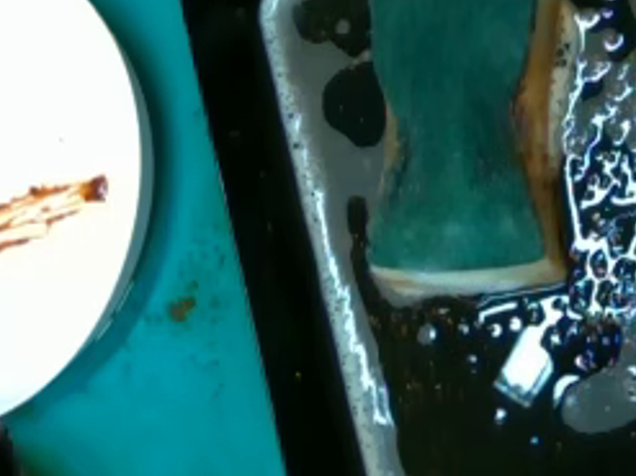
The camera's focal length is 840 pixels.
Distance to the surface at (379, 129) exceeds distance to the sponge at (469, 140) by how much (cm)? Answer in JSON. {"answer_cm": 4.4}
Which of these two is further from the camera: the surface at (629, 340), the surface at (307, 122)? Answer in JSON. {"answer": "surface at (307, 122)"}
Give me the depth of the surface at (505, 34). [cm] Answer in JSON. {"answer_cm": 23.5}
